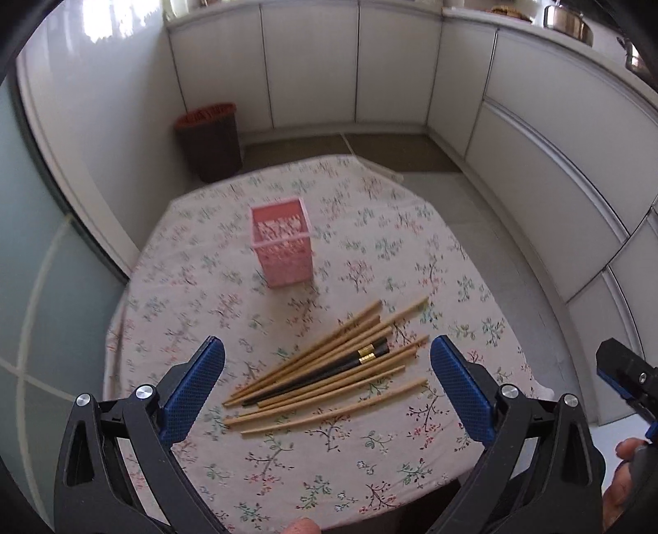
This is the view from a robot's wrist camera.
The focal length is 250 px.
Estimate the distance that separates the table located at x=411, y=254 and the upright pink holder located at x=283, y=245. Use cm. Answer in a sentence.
The Euclidean distance from the table located at x=411, y=254 to the upright pink holder located at x=283, y=245 measures 21.7 cm.
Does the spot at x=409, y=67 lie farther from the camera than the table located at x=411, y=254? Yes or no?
yes
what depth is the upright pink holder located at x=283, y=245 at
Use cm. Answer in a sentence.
The z-distance from the camera to the upright pink holder located at x=283, y=245 is 30.5 cm.
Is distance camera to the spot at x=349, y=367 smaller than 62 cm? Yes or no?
yes
